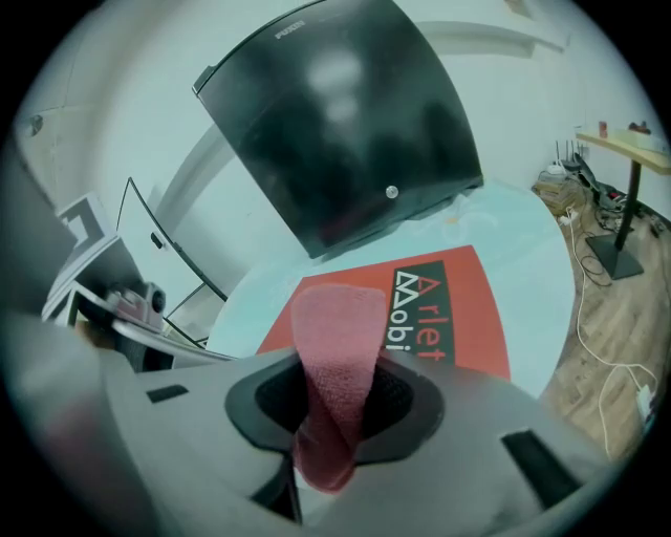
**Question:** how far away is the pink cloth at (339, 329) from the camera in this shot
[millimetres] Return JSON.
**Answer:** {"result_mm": 72}

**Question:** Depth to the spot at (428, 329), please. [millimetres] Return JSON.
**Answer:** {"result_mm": 101}

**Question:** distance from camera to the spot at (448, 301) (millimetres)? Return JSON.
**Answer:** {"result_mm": 107}

